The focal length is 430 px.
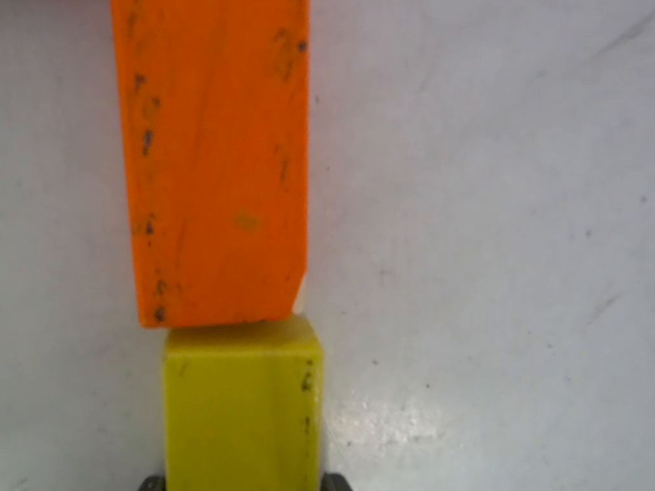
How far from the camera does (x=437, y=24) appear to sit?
3.04 inches

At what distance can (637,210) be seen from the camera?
0.097m

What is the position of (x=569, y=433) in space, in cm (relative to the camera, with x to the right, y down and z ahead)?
(5.1, 3.9, 10.8)

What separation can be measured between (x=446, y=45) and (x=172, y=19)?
46mm

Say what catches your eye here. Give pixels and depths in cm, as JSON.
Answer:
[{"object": "orange block", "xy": [214, 95], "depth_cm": 5.7}, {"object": "yellow block", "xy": [241, 409], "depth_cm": 7.2}]

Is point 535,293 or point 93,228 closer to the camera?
point 93,228

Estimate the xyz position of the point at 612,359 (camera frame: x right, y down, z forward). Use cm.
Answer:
(5.7, 2.2, 10.5)

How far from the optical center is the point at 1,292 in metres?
0.068

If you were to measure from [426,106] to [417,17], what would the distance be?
0.014 m

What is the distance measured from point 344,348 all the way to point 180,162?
50 mm

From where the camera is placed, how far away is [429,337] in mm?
93

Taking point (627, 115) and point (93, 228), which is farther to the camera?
point (627, 115)

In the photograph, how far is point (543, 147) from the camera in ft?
0.289

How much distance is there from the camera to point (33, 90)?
62 millimetres

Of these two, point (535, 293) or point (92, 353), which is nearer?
point (92, 353)

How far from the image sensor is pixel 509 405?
0.103 m

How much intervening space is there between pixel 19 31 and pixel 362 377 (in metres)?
0.085

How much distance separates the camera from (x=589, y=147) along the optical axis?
0.297 feet
